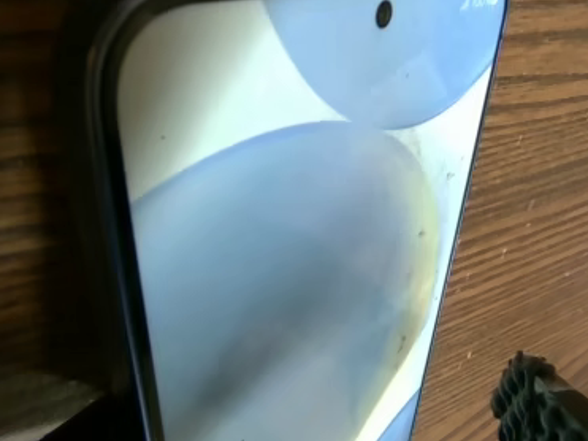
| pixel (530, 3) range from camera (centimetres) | 9.7 |
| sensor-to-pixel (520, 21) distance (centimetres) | 9.8 |
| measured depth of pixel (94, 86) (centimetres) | 5.7 |
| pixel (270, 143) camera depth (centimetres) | 7.0 |
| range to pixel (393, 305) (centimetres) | 10.5 |
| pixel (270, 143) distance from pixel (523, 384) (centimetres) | 6.4 |
